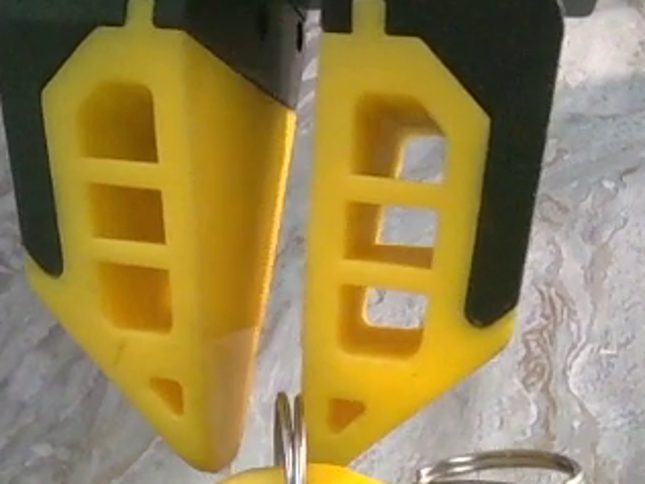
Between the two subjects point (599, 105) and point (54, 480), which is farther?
point (599, 105)

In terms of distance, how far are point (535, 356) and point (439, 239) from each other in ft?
0.76

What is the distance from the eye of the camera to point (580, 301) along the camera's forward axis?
327 mm

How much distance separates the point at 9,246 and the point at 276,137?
286 mm

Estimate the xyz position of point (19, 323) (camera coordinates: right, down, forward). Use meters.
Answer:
(-0.134, 0.036, 0.348)

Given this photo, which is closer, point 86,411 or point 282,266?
point 86,411

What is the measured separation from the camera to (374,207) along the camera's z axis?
0.10 meters

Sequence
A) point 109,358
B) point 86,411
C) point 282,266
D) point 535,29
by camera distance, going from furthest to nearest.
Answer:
point 282,266 → point 86,411 → point 109,358 → point 535,29

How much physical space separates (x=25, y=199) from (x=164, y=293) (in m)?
0.02

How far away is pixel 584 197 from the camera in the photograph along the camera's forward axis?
36.4 cm

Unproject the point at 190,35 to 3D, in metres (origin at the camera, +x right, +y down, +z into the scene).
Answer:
(-0.016, -0.025, 0.095)

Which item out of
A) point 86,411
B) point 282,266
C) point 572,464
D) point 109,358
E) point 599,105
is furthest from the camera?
point 599,105

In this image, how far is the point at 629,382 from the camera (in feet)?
0.99

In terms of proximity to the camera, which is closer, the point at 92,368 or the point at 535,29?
the point at 535,29

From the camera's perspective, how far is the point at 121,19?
0.306 ft

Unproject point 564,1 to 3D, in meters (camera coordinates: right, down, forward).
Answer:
(0.039, -0.039, 0.129)

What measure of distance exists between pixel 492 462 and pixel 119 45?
230mm

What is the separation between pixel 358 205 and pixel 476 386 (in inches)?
8.79

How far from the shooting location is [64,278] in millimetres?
106

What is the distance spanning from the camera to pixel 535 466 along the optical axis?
0.28 meters

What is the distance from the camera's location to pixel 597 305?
324mm

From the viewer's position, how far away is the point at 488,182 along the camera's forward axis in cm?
9.1

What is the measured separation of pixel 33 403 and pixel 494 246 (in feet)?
0.89
